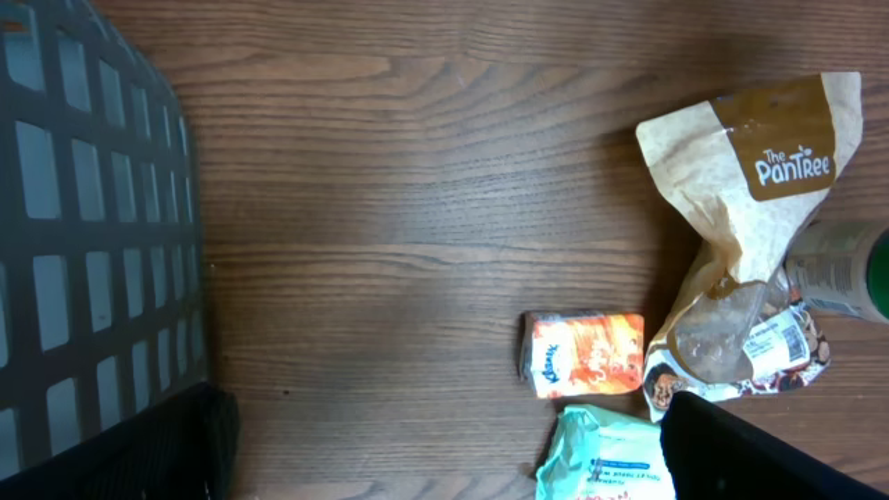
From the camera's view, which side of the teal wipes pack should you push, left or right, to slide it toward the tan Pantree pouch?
left
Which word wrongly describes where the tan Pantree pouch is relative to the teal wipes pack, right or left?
left
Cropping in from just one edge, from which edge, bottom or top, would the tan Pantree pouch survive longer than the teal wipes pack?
bottom
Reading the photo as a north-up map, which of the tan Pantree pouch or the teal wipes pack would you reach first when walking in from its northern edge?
the tan Pantree pouch
